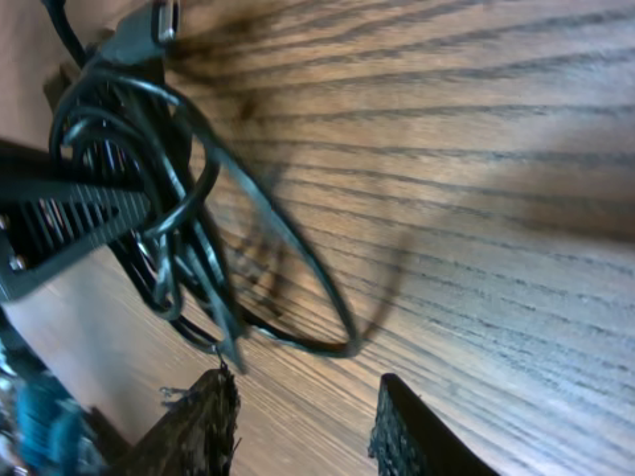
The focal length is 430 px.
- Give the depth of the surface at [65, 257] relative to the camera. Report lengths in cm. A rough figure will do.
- 20 cm
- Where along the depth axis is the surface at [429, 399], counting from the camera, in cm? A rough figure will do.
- 15 cm
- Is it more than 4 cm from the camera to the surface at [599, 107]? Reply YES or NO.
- YES
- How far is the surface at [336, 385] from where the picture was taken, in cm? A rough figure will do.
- 18 cm
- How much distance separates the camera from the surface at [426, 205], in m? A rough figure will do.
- 0.12 m
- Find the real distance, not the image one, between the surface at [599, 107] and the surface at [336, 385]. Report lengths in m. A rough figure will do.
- 0.14 m
